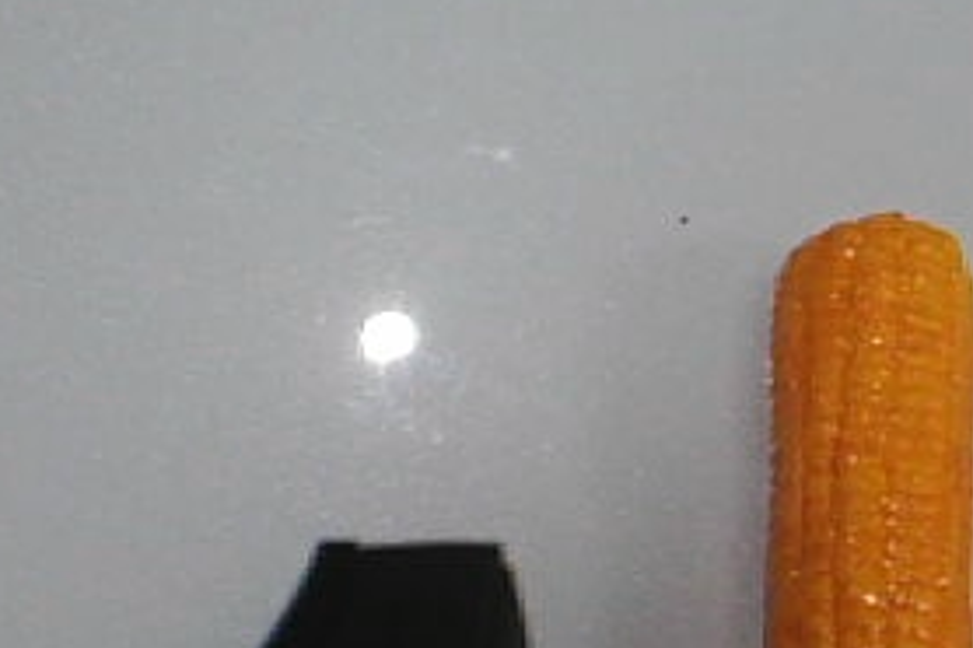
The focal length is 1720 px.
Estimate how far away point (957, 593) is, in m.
0.319
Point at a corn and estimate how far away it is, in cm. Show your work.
Position in the image: (866, 635)
Edge pixels: (769, 560), (972, 564)
Size in pixels = sqrt((972 - 769)**2 + (564 - 560)**2) = 203 px
True size ~ 3.8 cm
Depth = focal length * true size / size in pixels = 1720 * 3.8 / 203 = 32.2 cm
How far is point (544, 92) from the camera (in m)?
0.432
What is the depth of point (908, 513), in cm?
32.3
